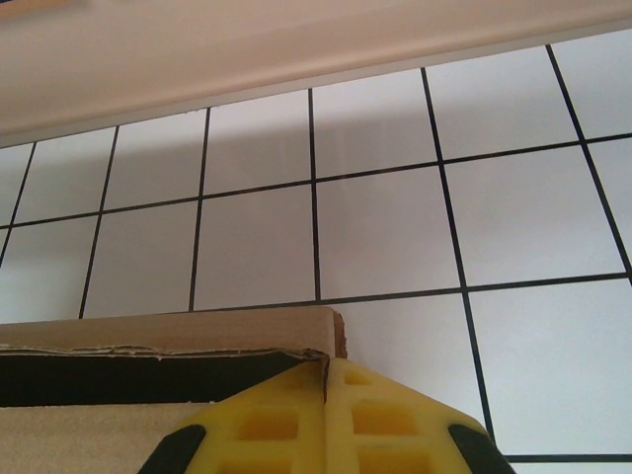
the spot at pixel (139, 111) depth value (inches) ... 16
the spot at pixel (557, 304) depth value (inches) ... 10
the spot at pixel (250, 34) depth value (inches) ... 13
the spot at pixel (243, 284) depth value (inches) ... 12
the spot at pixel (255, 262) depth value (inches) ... 12
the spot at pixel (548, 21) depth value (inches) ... 13
